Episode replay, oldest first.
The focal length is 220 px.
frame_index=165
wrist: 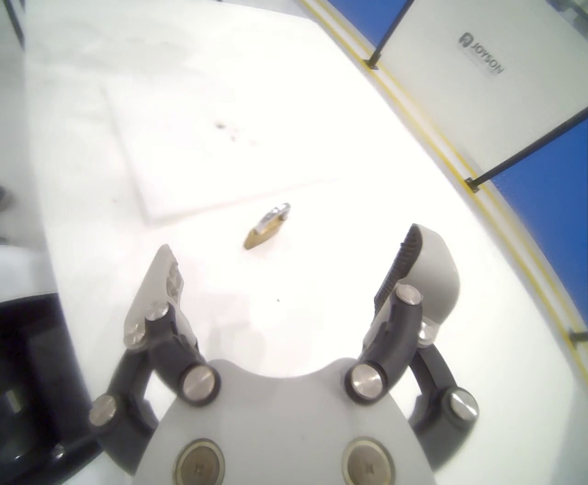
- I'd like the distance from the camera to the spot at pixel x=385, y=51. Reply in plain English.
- Depth: 196 cm.
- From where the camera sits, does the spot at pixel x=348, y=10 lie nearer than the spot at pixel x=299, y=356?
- No
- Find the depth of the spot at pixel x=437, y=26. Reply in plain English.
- That's 158 cm.
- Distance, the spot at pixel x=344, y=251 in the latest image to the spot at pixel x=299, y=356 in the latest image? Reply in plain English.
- Around 13 cm.
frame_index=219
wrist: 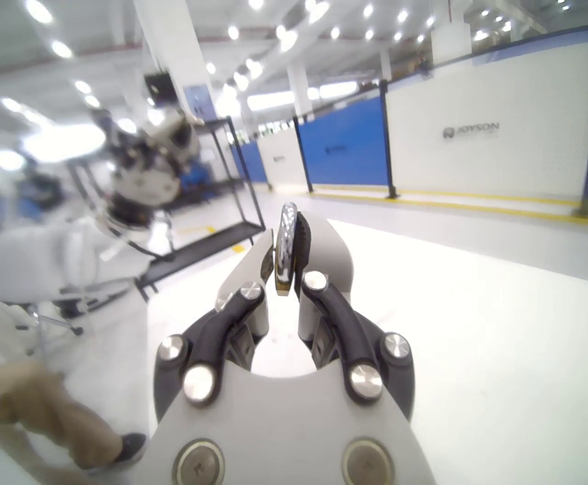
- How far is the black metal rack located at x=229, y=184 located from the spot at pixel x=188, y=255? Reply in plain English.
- I'd say 48 cm.
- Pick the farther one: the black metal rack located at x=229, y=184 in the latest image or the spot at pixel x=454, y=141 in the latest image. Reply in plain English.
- the spot at pixel x=454, y=141 in the latest image
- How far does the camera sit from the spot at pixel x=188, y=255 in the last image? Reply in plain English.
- 126 cm, roughly.
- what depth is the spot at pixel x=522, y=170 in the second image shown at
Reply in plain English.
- I'd say 152 cm.
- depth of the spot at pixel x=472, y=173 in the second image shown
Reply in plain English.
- It's roughly 180 cm from the lens.
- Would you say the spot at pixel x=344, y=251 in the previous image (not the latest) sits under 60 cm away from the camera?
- Yes
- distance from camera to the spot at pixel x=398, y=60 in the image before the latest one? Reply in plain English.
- 191 cm or so.
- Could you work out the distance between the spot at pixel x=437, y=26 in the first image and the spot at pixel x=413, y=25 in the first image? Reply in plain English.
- 21 cm
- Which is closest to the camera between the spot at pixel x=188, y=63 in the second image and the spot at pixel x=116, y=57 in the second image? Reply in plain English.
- The nearer one is the spot at pixel x=188, y=63 in the second image.
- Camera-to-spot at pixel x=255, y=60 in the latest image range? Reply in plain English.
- The camera is 419 cm from the spot at pixel x=255, y=60 in the latest image.
